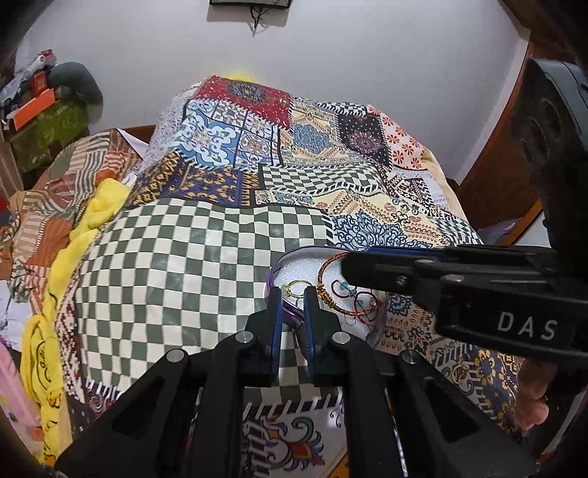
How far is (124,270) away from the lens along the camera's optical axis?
5.81 inches

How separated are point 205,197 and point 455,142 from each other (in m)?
2.10

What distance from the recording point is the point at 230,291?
0.18 m

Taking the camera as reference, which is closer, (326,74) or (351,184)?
(351,184)

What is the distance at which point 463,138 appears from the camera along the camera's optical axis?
1.43 m

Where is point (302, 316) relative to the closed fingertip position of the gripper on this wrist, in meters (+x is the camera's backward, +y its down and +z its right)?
(-0.022, 0.021, 0.006)

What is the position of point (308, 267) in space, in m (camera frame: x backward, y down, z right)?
(-0.188, 0.025, 0.012)

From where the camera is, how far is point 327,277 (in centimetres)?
18.4

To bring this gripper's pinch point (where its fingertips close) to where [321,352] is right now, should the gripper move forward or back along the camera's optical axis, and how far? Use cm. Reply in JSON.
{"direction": "back", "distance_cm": 5.5}

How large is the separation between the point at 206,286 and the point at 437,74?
1776 millimetres

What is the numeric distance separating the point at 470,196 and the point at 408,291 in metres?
2.22

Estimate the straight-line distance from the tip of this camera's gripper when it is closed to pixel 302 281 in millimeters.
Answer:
49

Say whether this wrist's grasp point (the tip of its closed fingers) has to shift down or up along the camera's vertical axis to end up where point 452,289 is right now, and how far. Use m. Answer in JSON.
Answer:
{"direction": "up", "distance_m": 0.018}

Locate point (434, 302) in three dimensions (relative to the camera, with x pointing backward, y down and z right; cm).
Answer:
(-6.2, 2.1, 4.6)

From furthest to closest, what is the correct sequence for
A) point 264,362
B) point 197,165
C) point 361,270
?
1. point 197,165
2. point 361,270
3. point 264,362

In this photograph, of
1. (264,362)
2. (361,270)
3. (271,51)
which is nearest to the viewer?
(264,362)

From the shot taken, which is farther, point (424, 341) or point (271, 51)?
point (271, 51)

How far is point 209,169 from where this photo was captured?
31.4 cm

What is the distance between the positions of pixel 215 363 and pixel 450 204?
61.4 cm

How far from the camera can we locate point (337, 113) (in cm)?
59.5

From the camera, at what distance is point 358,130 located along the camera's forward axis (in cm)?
58.5

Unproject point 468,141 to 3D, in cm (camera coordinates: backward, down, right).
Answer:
(-146.0, -86.9, 158.0)

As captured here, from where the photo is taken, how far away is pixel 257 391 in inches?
5.20

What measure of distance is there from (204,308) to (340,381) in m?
0.13

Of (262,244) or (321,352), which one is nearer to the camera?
(321,352)

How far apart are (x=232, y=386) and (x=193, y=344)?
0.10 metres

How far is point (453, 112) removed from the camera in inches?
49.05
